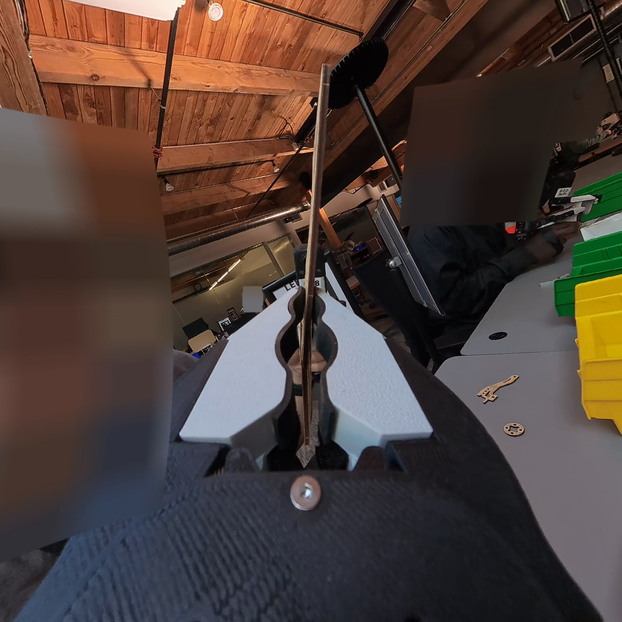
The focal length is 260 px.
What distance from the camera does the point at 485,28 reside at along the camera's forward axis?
3.444 meters

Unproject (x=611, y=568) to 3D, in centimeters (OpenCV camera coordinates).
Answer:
(22.9, 19.6, 19.9)

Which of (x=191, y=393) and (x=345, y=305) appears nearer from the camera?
(x=191, y=393)

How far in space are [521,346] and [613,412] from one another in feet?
0.862

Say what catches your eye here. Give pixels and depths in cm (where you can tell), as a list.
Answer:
- bracket (491, 390): 42.4 cm
- sheet (318, 168): 12.1 cm
- ring (514, 430)

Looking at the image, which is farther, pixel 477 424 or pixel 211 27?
pixel 211 27

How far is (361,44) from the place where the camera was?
4.182 feet

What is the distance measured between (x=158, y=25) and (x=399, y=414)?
11.252ft

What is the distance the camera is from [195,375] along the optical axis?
0.264ft

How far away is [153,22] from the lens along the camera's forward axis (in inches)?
83.72

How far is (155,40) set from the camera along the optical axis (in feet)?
7.398

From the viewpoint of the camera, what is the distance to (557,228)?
0.798 m

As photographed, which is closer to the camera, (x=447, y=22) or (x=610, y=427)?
(x=610, y=427)

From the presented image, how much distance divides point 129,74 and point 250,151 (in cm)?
221.9

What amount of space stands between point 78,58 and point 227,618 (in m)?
3.263

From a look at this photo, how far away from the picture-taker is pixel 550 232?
0.790 meters

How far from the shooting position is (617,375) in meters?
0.248

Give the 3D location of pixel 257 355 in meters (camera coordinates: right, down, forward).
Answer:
(-0.018, 0.015, 0.088)
